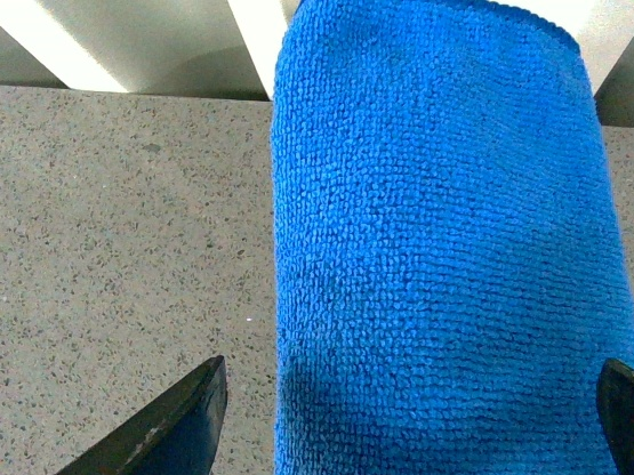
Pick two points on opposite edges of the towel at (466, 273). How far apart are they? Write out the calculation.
True span: about 9.7 cm
Edge pixels: (276, 275), (625, 273)
Span in the image = sqrt((625 - 276)^2 + (275 - 273)^2) = 349 px
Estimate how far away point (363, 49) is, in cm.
11.8
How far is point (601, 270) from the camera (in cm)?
12.4
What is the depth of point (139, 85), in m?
0.317
